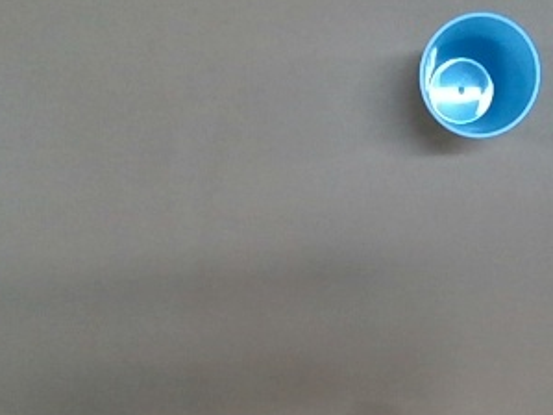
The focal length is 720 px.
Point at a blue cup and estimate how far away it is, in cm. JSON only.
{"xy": [479, 63], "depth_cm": 57.6}
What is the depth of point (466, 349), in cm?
62.9
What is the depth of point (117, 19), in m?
0.579
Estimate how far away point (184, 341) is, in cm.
62.5
